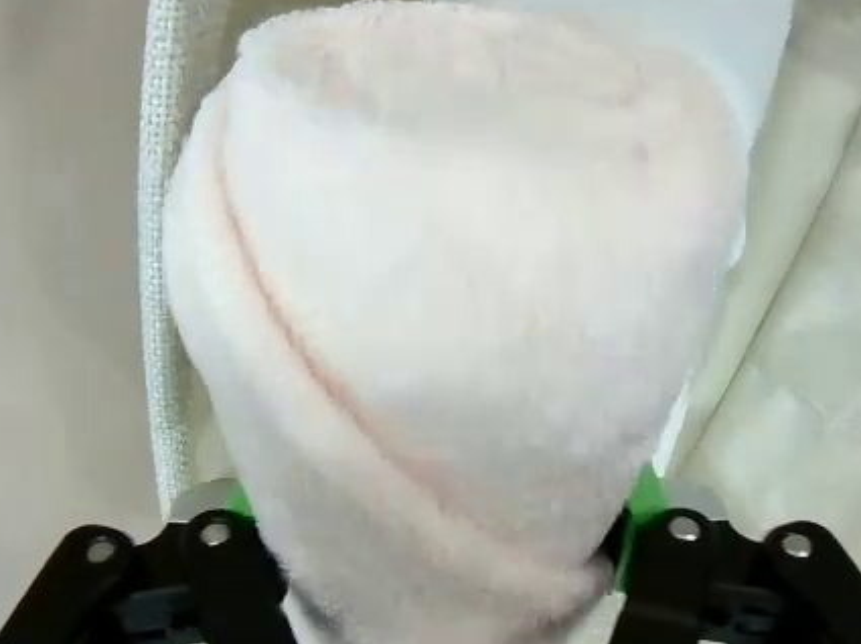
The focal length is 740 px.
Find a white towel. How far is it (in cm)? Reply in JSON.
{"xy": [450, 219], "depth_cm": 8.5}
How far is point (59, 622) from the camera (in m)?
0.077
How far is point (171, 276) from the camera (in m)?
0.098
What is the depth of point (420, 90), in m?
0.091
